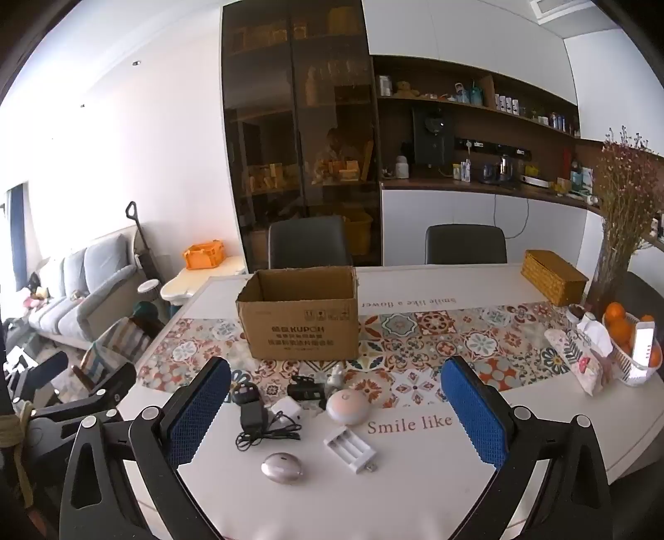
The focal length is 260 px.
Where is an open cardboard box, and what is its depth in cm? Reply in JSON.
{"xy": [301, 316], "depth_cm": 46.5}
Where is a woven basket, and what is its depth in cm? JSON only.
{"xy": [554, 276], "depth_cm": 58.8}
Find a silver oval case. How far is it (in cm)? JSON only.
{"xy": [282, 467], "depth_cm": 29.1}
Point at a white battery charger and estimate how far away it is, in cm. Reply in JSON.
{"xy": [351, 449], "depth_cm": 34.1}
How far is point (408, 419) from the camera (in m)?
0.380
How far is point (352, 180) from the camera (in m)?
1.355
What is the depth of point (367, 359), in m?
0.521
